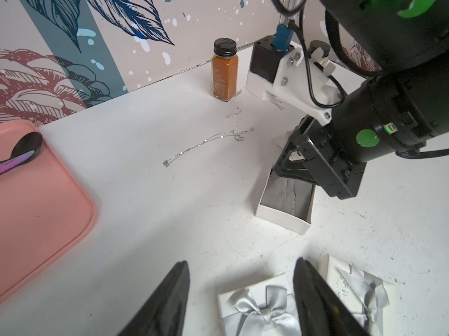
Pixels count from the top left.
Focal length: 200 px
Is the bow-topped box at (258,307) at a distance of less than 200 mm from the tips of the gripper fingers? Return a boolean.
true
